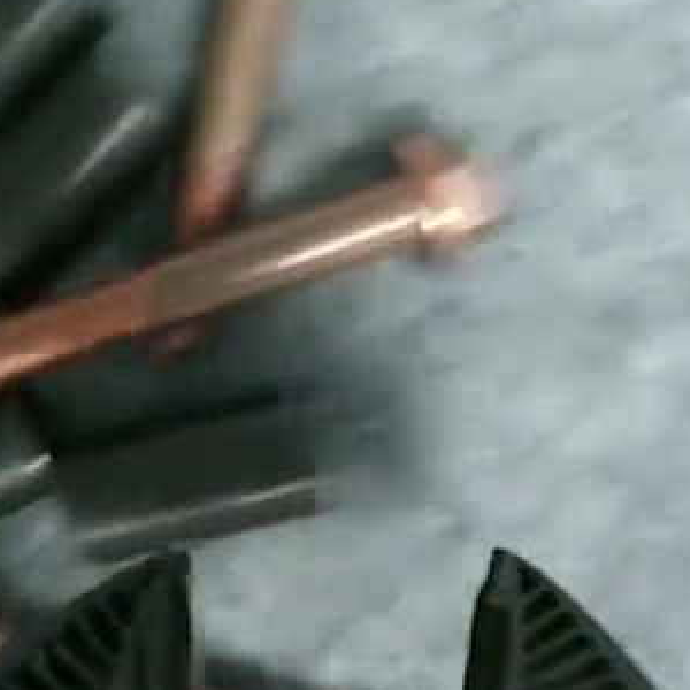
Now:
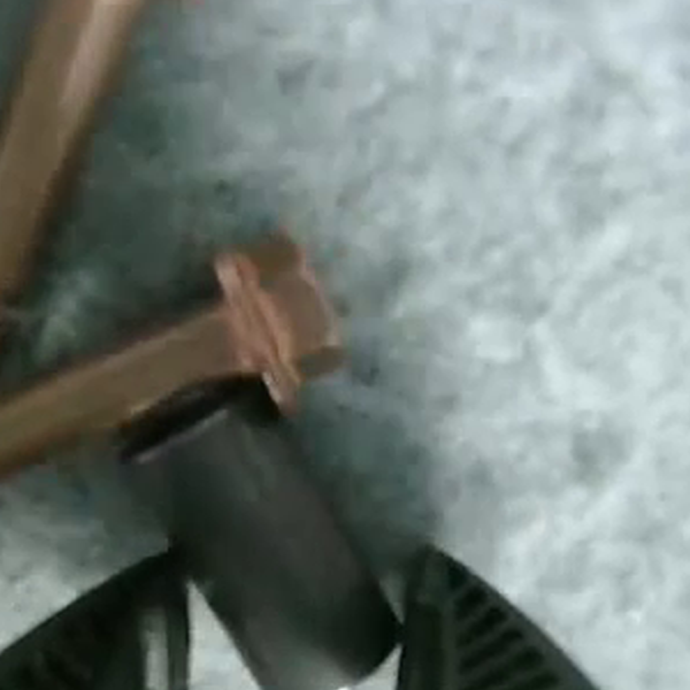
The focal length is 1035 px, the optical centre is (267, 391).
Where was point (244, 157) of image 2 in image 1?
[411, 46]
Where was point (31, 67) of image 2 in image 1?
out of view
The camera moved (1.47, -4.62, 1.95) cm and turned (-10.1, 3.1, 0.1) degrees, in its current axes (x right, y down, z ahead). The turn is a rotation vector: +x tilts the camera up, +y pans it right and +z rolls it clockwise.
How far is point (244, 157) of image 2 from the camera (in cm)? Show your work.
In image 1: (411, 46)
Lens distortion: small
Without the rotation = (411, 46) rotated by (10.1, -3.1, -0.1) degrees = (362, -169)
Disparity in y = -169 − 157 = -326 px
Pixels from centre = -169 − 391 = -560 px
Depth = (focal length × move down − pixels from centre × move ahead) / disparity = (1035 × (-4.62) − (-560) × 1.95) / (-326) = (-4781.7 − (-1092)) / (-326) = -3689.7 / (-326) = 11.3 cm
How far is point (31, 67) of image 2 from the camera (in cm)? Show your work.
In image 1: out of view, so can't triangulate
Depth ≈ 10.3 cm
